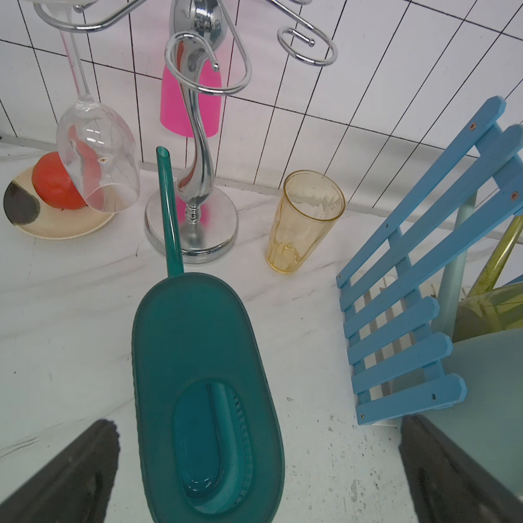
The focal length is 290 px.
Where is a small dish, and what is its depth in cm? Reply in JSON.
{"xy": [44, 222], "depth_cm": 42.2}
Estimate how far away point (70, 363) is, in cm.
34.0
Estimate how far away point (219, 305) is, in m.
0.22
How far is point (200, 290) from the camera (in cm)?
22.4
